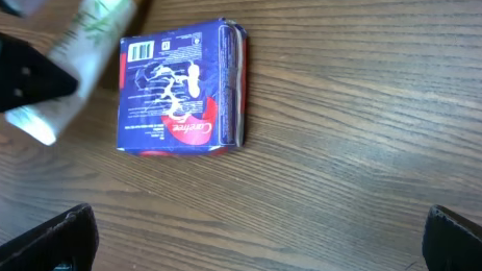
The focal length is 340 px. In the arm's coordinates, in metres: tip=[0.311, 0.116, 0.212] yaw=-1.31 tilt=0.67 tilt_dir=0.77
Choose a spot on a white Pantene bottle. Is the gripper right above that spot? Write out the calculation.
White Pantene bottle: at (81, 52)
Going straight down, the gripper lands at: (351, 173)
Error right in the picture ≈ -0.266 m
Error up in the picture ≈ 0.122 m
Picture right, in the arm's axes = (cos(yaw), sin(yaw)) = (cos(-1.31), sin(-1.31)) = (0.258, -0.966)
Picture up, in the arm's axes = (-sin(yaw), cos(yaw)) = (0.966, 0.258)
Move = error right × picture right + error up × picture up = -0.266 × (0.258, -0.966) + 0.122 × (0.966, 0.258) = (0.049, 0.288) m
Target = tip + move = (0.311, 0.116) + (0.049, 0.288) = (0.360, 0.404) m
Distance to move = √(0.049² + 0.288²) = 0.292 m
Lined up (within 0.02 m)? 0.292 ≥ 0.02, so no
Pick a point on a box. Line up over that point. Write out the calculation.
Box: at (181, 109)
Going straight down, the gripper lands at: (351, 173)
Error right in the picture ≈ -0.140 m
Error up in the picture ≈ 0.056 m
Picture right, in the arm's axes = (cos(yaw), sin(yaw)) = (cos(-1.31), sin(-1.31)) = (0.258, -0.966)
Picture up, in the arm's axes = (-sin(yaw), cos(yaw)) = (0.966, 0.258)
Move = error right × picture right + error up × picture up = -0.140 × (0.258, -0.966) + 0.056 × (0.966, 0.258) = (0.018, 0.150) m
Target = tip + move = (0.311, 0.116) + (0.018, 0.150) = (0.329, 0.266) m
Distance to move = √(0.018² + 0.150²) = 0.151 m
Lined up before moving (within 0.02 m)? 0.151 ≥ 0.02, so no
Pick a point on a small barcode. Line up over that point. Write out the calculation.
Small barcode: at (140, 50)
Going straight down, the gripper lands at: (351, 173)
Error right in the picture ≈ -0.193 m
Error up in the picture ≈ 0.118 m
Picture right, in the arm's axes = (cos(yaw), sin(yaw)) = (cos(-1.31), sin(-1.31)) = (0.258, -0.966)
Picture up, in the arm's axes = (-sin(yaw), cos(yaw)) = (0.966, 0.258)
Move = error right × picture right + error up × picture up = -0.193 × (0.258, -0.966) + 0.118 × (0.966, 0.258) = (0.064, 0.217) m
Target = tip + move = (0.311, 0.116) + (0.064, 0.217) = (0.375, 0.333) m
Distance to move = √(0.064² + 0.217²) = 0.226 m
Lined up before moving (within 0.02 m)? 0.226 ≥ 0.02, so no
